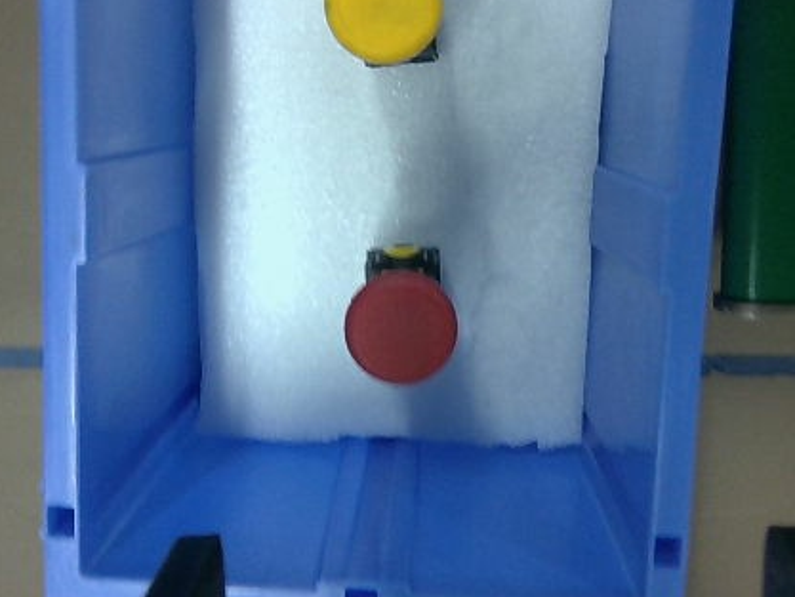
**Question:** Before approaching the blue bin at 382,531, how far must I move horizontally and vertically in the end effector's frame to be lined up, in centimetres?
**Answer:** left: 2.7, down: 6.3

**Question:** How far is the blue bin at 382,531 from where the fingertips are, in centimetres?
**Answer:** 16.2

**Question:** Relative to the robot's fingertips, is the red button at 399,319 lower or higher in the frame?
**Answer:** higher

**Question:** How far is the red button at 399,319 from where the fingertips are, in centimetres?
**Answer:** 14.1

